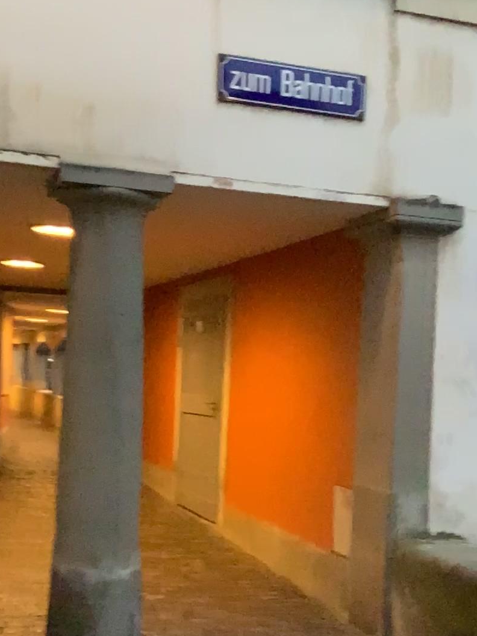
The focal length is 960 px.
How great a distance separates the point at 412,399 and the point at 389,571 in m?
0.88

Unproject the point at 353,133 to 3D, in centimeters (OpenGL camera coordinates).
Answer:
(57, 91, -480)

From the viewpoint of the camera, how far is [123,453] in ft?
14.4

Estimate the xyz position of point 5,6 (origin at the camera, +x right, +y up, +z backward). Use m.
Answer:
(-1.00, 1.33, -4.32)

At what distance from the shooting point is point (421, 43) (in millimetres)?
4980

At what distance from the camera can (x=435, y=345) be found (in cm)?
488

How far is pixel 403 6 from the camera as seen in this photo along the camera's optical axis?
16.2 ft

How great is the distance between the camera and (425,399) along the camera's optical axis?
4.89 meters

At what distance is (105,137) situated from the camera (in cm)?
439

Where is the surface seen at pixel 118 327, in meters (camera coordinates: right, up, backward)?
(-0.55, -0.05, -4.42)

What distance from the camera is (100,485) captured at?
4.34 m

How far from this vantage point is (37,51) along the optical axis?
4341 mm

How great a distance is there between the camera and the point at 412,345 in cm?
490

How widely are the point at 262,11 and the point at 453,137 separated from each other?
1.14 m
